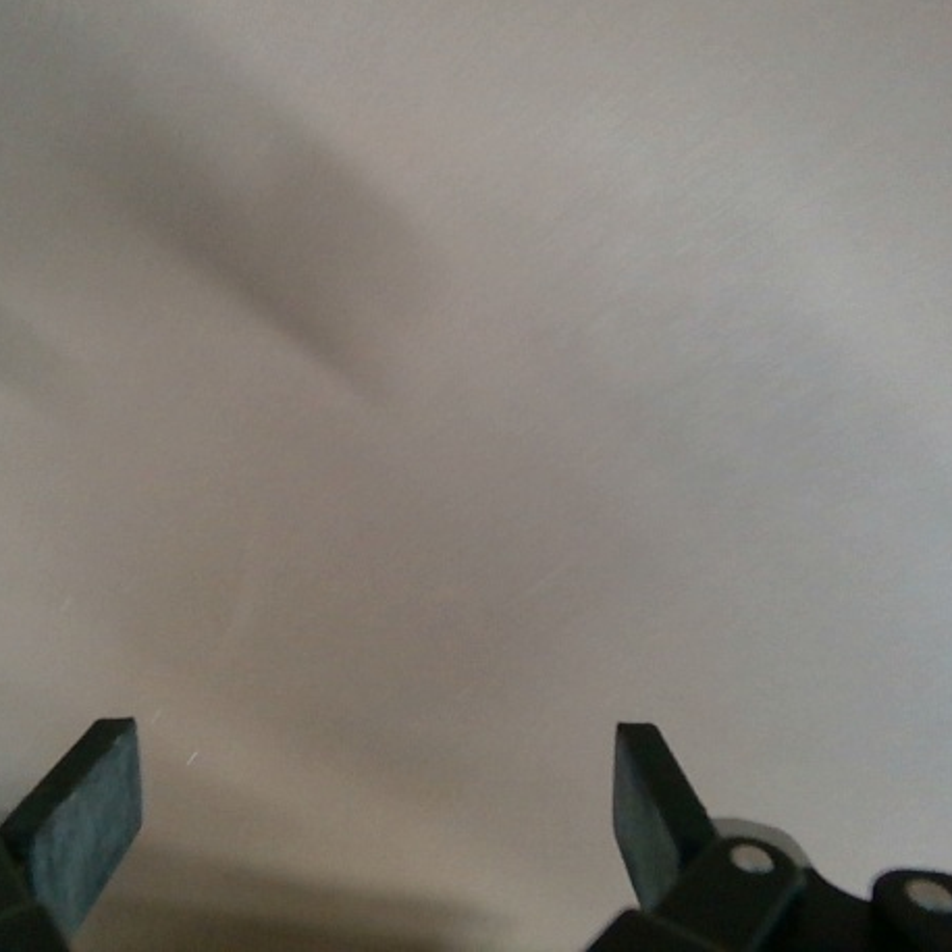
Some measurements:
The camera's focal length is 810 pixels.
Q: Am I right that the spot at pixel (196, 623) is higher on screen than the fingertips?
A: yes
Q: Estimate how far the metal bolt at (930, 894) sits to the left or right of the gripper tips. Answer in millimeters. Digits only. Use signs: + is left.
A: -70
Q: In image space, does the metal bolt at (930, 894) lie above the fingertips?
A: no
